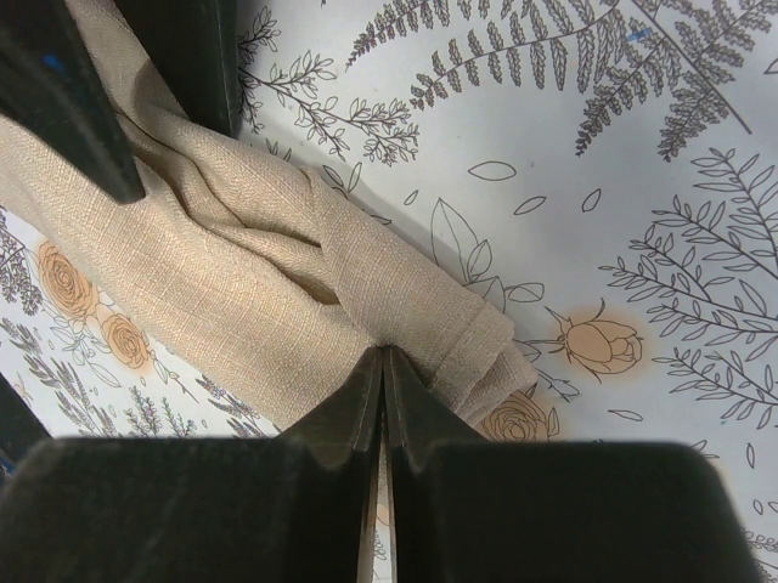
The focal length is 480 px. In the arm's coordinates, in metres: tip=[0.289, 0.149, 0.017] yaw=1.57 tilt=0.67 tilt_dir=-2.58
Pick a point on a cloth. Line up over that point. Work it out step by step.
Cloth: at (260, 276)
Spot straight below the gripper: (395, 347)
Offset right in the picture: about -0.034 m
Offset up in the picture: about 0.026 m
Picture right, in the arm's axes = (cos(yaw), sin(yaw)) = (cos(1.57), sin(1.57)) = (0.001, 1.000)
Picture up, in the arm's axes = (-sin(yaw), cos(yaw)) = (-1.000, 0.001)
Move = offset right * picture right + offset up * picture up = -0.034 * (0.001, 1.000) + 0.026 * (-1.000, 0.001) = (-0.026, -0.034) m
New position = tip + move = (0.289, 0.149) + (-0.026, -0.034) = (0.263, 0.115) m
Length of the move = sqrt((-0.026)^2 + (-0.034)^2) = 0.043 m
Lined up to begin with (within 0.02 m)? 0.043 >= 0.02, so no
